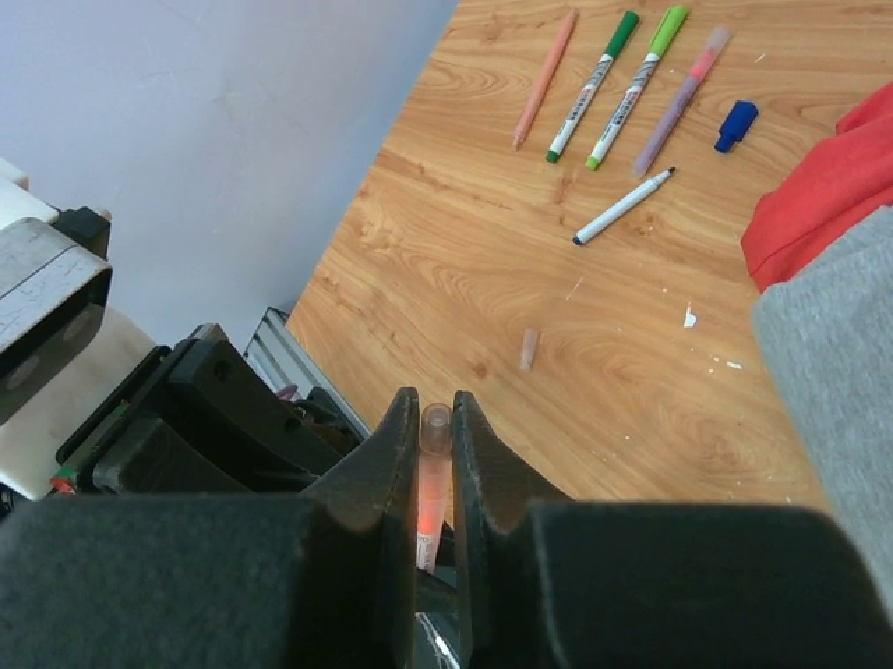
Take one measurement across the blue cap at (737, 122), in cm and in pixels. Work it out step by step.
Actual size ≈ 3.5 cm
Edges: (720, 150), (750, 102)
Size in the image = √((750 − 720)² + (150 − 102)²) = 57 px
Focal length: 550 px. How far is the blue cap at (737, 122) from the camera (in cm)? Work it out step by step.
Depth = focal length × actual size / size in the image = 550 × 3.5 / 57 = 33.8 cm
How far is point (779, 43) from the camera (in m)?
0.363
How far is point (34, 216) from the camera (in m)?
0.142
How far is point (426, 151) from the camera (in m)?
0.622
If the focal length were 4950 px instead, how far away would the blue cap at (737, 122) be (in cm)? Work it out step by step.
Depth = focal length × actual size / size in the image = 4950 × 3.5 / 57 = 303.9 cm
